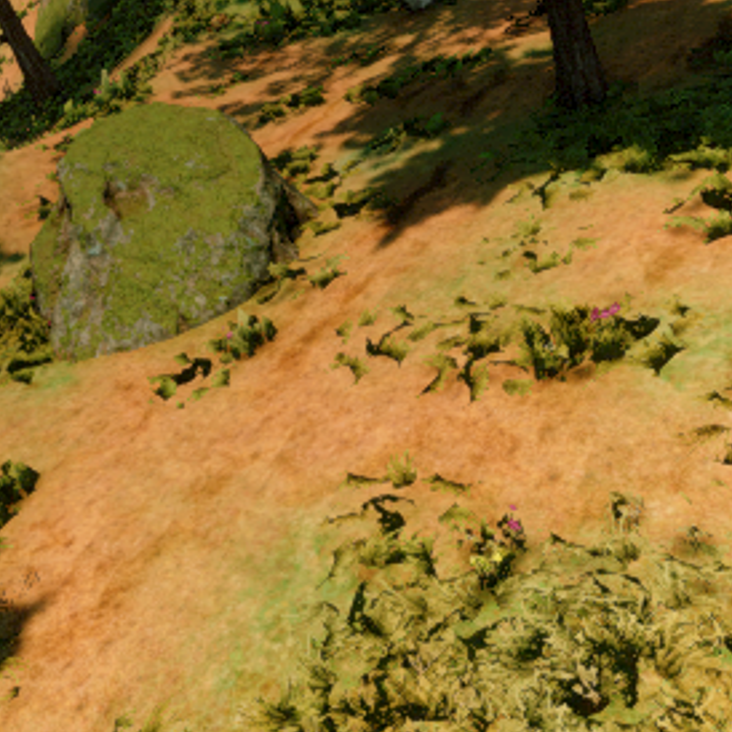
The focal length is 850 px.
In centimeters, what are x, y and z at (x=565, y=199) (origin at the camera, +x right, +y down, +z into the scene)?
(144, -129, 673)

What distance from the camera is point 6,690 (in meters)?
4.16

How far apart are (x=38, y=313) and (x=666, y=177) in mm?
5582

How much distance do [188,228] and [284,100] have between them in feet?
14.8

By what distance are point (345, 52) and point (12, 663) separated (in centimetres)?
1016

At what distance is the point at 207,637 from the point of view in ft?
13.4

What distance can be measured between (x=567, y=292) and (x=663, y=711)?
3.00 m

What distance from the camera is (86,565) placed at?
4799 mm

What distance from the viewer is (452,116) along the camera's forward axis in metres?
8.94

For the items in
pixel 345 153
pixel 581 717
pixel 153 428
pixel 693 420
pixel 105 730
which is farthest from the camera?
pixel 345 153

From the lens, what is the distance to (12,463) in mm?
5432

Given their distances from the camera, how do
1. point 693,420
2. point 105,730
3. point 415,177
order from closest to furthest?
point 105,730 < point 693,420 < point 415,177

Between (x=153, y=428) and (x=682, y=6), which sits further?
(x=682, y=6)

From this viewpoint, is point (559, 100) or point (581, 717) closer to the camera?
point (581, 717)

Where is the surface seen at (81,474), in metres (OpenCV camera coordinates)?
(-1.95, 0.72, 5.59)

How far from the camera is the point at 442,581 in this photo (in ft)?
12.9

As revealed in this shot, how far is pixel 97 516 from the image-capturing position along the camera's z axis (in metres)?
5.15

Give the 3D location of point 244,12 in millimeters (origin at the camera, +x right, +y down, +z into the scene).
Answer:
(-2206, -6256, 14551)

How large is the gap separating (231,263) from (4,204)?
15.2 feet

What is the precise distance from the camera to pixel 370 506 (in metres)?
4.56

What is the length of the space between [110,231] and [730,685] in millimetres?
6002

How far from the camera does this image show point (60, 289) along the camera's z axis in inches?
292

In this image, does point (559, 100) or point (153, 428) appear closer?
point (153, 428)
